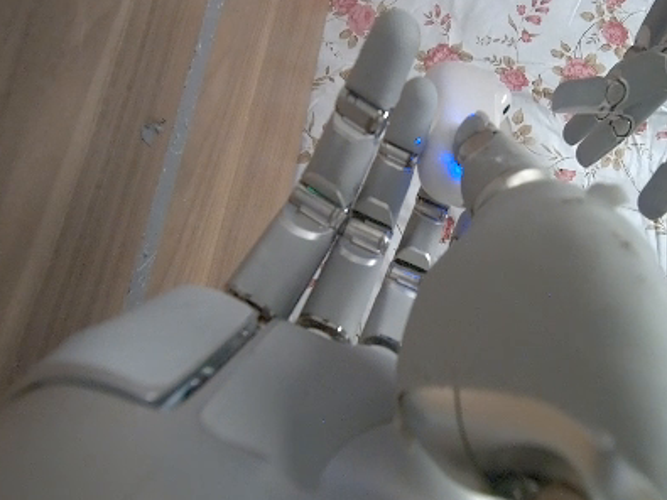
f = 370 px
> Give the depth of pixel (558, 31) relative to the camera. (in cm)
60.1
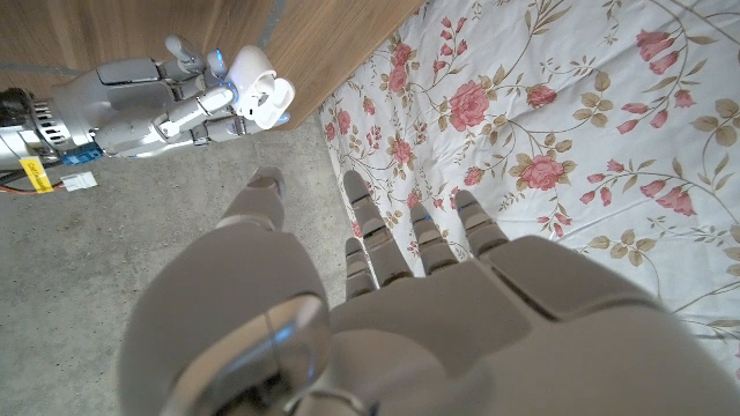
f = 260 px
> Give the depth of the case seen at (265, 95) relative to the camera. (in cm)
23.5
